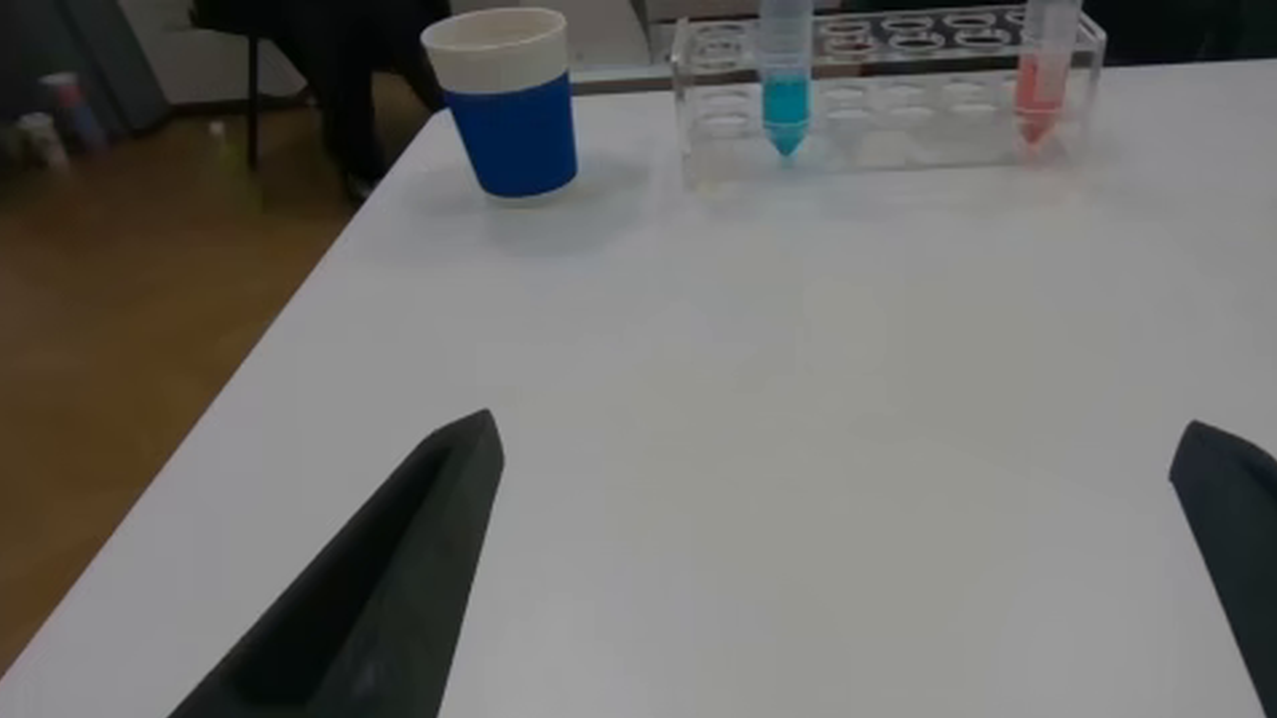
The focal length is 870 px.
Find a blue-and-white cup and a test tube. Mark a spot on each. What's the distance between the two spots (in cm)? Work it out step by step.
Blue-and-white cup: pixel (493, 49), depth ≈ 43.5 cm
Test tube: pixel (780, 65), depth ≈ 47.8 cm
Difference across the image ≈ 14.6 cm
Depth difference = 47.8 - 43.5 = 4.3 cm
Straight-line distance = √(difference across the image² + depth difference²) = √(14.6² + 4.3²) = 15.2 cm
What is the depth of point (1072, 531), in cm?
29.8
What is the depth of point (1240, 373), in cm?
35.8
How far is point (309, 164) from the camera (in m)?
2.410
